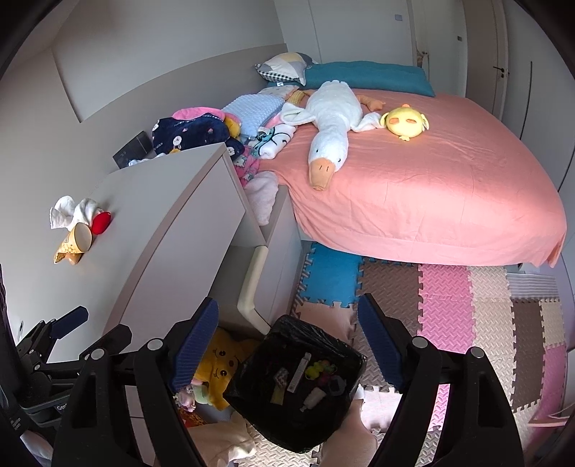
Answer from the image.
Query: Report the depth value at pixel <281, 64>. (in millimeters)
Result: 1332 millimeters
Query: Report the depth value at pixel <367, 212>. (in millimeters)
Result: 757 millimeters
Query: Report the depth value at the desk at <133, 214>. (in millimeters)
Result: 298 millimeters
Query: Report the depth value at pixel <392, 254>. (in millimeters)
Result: 883 millimeters
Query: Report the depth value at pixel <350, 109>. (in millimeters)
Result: 829 millimeters
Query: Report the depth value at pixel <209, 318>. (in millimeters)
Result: 99 millimeters
